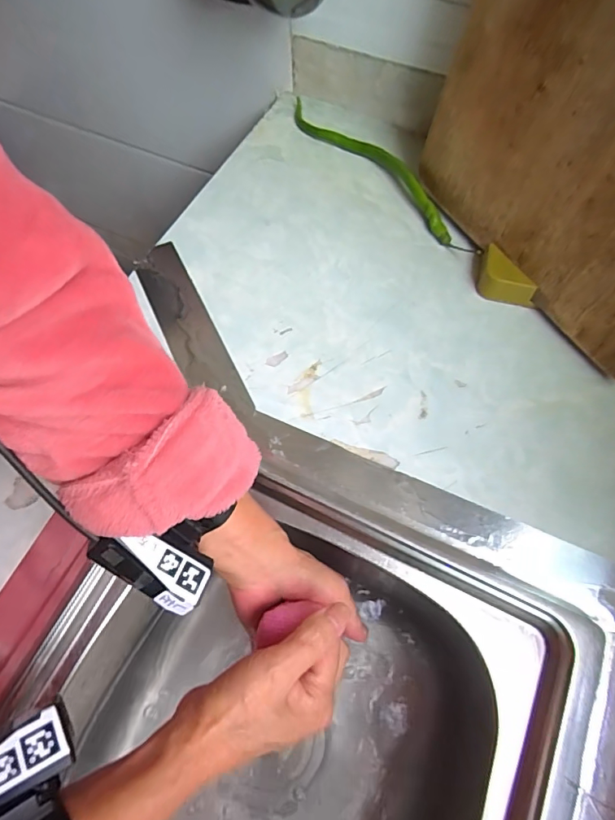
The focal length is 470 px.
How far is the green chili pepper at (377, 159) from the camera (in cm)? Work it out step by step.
Edge pixels: (294, 107), (451, 236)
Physical size: about 23.3 cm
Apparent size = sqrt((451 - 294)^2 + (236 - 107)^2) = 203 px
Depth = focal length * physical size / apparent size = 470 * 23.3 / 203 = 53.9 cm
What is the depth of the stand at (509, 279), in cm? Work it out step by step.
Edge pixels: (479, 254), (531, 306)
Physical size: about 7.2 cm
Apparent size = sqrt((531 - 479)^2 + (306 - 254)^2) = 74 px
Depth = focal length * physical size / apparent size = 470 * 7.2 / 74 = 45.7 cm
